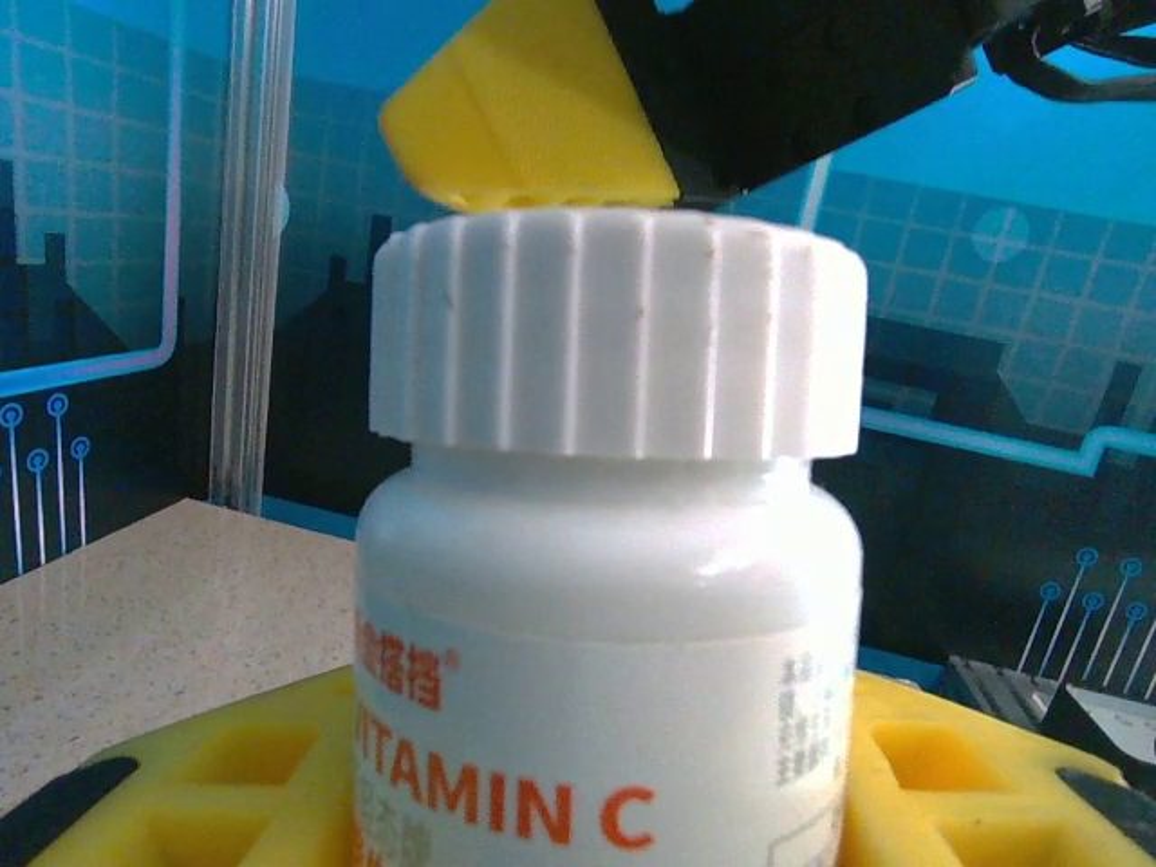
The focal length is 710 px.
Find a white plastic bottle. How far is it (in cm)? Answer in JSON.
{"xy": [607, 569], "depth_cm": 4.0}
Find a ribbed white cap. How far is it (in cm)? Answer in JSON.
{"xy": [600, 333], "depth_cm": 4.1}
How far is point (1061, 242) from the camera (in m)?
0.559
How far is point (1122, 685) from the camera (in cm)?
63.0
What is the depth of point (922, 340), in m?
0.594
